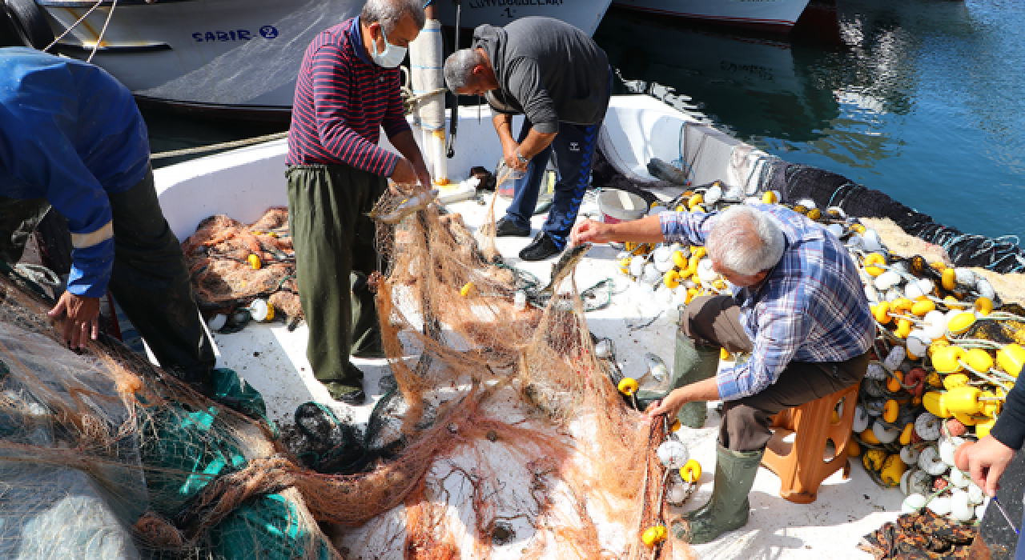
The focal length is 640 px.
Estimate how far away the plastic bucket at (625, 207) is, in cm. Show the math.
Edges: (597, 205), (647, 205)
Real size ≈ 39.2 cm
Apparent size = 647 - 597 = 50 px
Distance from the camera = focal length × real size / apparent size = 640 × 39.2 / 50 = 501.8 cm
